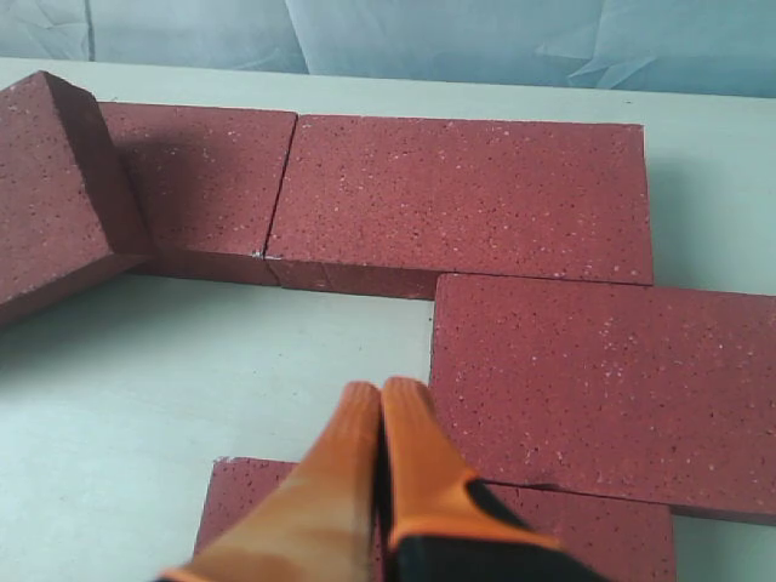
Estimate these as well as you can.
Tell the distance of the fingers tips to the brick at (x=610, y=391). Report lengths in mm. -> 238
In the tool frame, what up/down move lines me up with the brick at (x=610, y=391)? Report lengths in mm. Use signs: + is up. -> -103
